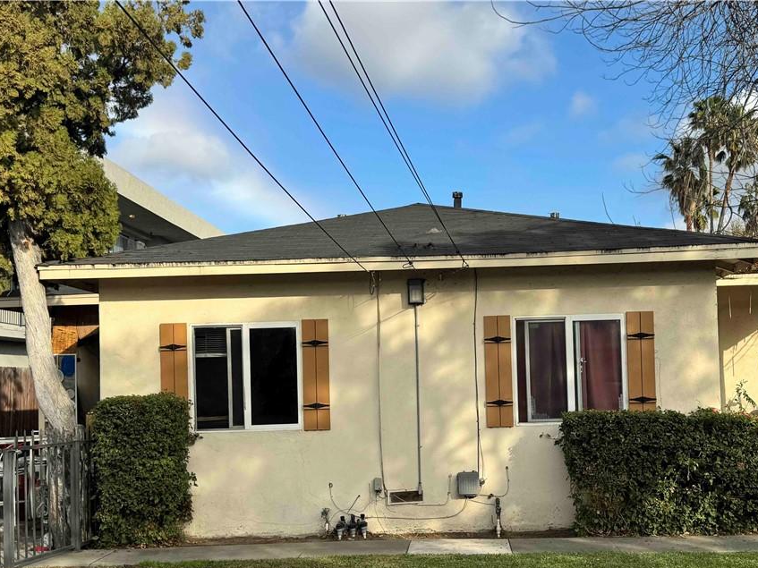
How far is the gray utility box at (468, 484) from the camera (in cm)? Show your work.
Edges: (468, 471), (468, 498)
Actual span: about 30.5 cm
Span in the image = 498 - 471 = 27 px
Focal length: about 760 px
Depth = focal length * actual span / span in the image = 760 * 30.5 / 27 = 858.5 cm
